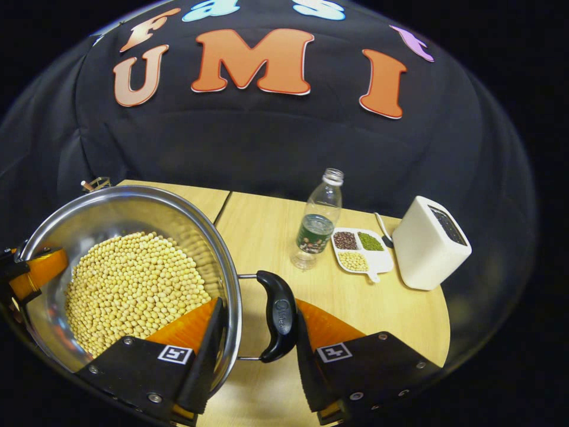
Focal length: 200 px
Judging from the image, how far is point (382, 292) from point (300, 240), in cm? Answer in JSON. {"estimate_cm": 23.0}
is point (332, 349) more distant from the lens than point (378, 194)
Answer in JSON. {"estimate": false}
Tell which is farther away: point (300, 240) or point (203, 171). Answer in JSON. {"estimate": "point (203, 171)"}
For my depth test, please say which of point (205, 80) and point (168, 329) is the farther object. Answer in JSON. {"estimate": "point (205, 80)"}
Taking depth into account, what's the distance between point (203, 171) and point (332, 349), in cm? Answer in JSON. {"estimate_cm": 68.0}
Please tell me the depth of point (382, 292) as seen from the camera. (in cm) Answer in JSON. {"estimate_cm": 34.0}
